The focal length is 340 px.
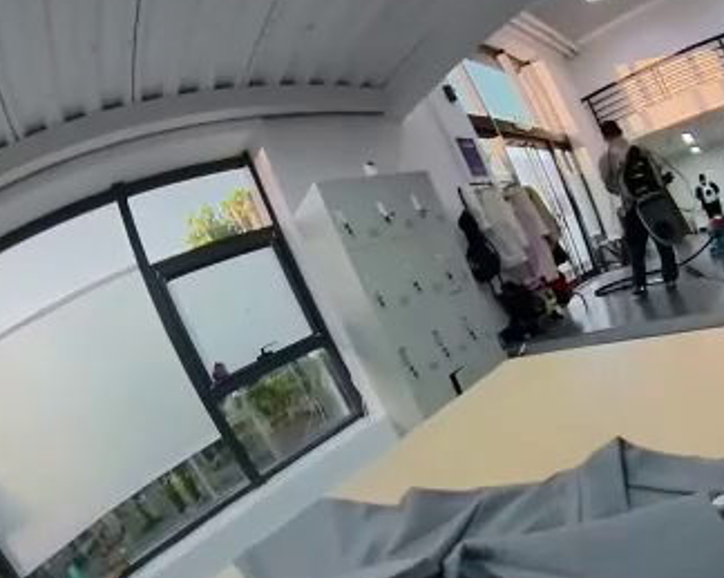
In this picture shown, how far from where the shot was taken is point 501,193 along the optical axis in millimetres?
3034

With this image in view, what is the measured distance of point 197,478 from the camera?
189.7cm

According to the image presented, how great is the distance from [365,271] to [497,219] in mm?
1548

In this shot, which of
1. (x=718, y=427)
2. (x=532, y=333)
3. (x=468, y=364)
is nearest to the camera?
(x=718, y=427)

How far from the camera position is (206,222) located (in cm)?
247.3

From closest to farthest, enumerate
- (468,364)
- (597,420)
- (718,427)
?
1. (718,427)
2. (597,420)
3. (468,364)

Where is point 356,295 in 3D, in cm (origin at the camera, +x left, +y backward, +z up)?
(3.4, -202.0, -3.7)

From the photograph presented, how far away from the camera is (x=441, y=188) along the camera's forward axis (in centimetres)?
317.0

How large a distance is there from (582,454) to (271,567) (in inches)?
14.63

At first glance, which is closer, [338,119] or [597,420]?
[597,420]

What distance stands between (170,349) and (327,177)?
158.2cm

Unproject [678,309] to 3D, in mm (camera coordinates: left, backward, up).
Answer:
(-2184, -1759, 25)

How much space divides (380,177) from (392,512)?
7.242 ft

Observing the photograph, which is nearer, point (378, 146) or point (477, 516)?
point (477, 516)

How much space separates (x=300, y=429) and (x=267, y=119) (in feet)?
7.45

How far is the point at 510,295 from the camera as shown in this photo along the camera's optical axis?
2.89 m

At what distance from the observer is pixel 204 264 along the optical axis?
7.638ft

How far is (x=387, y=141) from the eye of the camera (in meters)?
3.06

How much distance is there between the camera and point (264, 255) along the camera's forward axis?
8.419 ft

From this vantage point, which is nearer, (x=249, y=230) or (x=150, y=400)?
(x=150, y=400)

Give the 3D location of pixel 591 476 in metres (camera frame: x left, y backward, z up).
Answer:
(-0.174, -0.189, -0.137)

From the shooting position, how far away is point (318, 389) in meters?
2.48

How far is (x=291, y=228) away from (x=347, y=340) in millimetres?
873
